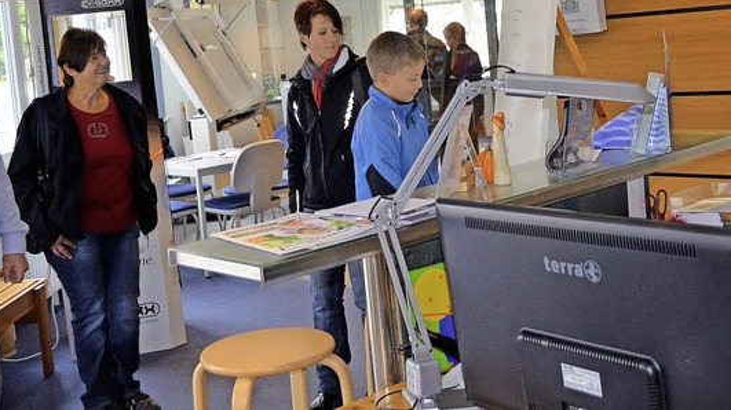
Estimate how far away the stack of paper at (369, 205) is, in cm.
221.7
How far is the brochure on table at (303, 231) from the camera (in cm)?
206.2
